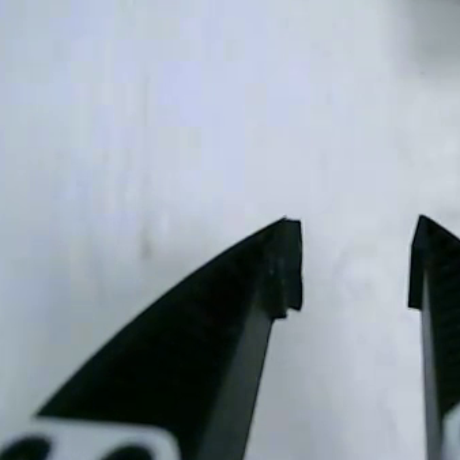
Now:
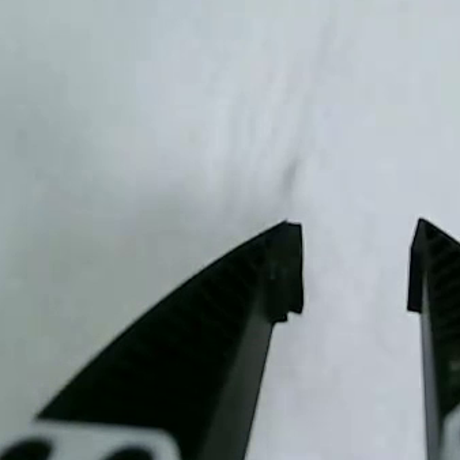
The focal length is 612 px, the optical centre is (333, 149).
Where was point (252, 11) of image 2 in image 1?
[76, 93]
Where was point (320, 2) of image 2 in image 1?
[134, 59]
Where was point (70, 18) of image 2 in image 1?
out of view
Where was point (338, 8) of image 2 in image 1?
[152, 59]
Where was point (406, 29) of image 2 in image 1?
[218, 53]
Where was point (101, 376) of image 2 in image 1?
on the gripper
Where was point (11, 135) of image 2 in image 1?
out of view
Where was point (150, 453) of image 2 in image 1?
on the gripper
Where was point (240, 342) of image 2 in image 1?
on the gripper
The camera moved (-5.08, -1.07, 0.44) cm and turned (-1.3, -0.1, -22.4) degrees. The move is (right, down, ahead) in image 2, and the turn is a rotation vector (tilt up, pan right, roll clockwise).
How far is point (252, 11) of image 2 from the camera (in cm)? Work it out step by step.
Match in image 1: (76, 93)
Lens distortion: small
Corrected for the turn = (76, 93) rotated by (1.3, 0.1, 22.4) degrees = (120, -15)
Disparity in x = 120 - 252 = -132 px
Pixels from centre = 120 - 333 = -213 px
Depth = (focal length * move right - pixels from centre * move ahead) / disparity = (612 * (-5.08) - (-213) * 0.44) / (-132) = (-3108.96 - (-93.72)) / (-132) = -3015.24 / (-132) = 22.8 cm
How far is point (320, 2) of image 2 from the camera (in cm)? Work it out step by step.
Match in image 1: (134, 59)
Lens distortion: small
Corrected for the turn = (134, 59) rotated by (1.3, 0.1, 22.4) degrees = (186, -24)
Disparity in x = 186 - 320 = -134 px
Pixels from centre = 186 - 333 = -147 px
Depth = (focal length * move right - pixels from centre * move ahead) / disparity = (612 * (-5.08) - (-147) * 0.44) / (-134) = (-3108.96 - (-64.68)) / (-134) = -3044.28 / (-134) = 22.7 cm
